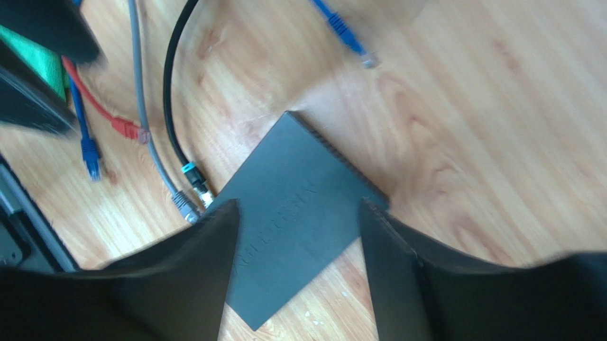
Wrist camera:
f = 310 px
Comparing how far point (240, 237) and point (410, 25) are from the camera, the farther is point (240, 237).
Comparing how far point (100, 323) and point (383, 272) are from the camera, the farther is point (383, 272).
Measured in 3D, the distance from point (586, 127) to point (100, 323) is 25.7 centimeters.
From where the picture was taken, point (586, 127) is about 18.8 centimeters away.
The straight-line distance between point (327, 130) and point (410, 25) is 9.1 centimeters.
